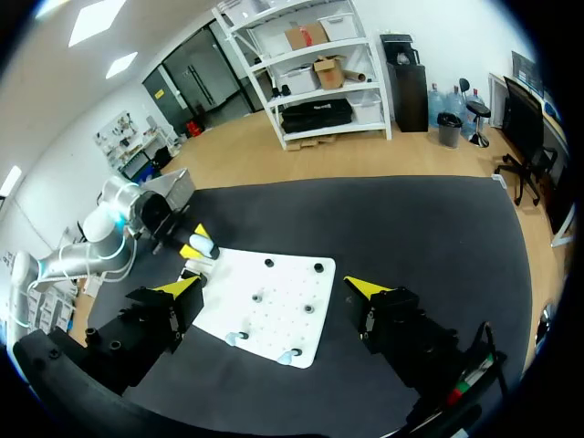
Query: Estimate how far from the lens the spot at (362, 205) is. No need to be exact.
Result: 31 centimeters
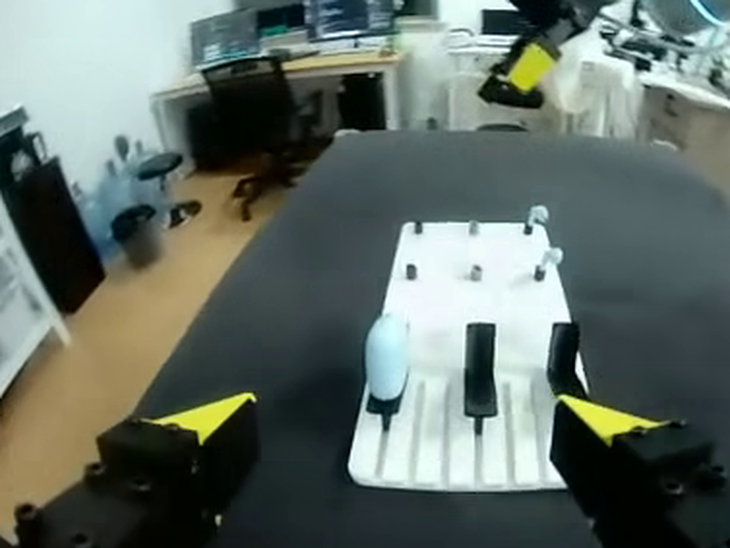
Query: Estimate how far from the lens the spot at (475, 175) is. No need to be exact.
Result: 56 centimeters
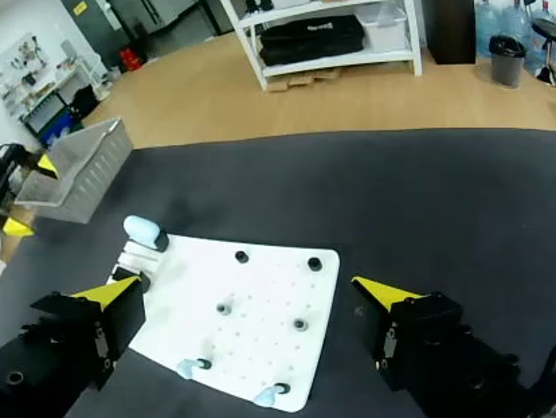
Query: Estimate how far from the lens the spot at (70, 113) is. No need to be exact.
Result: 296 centimeters
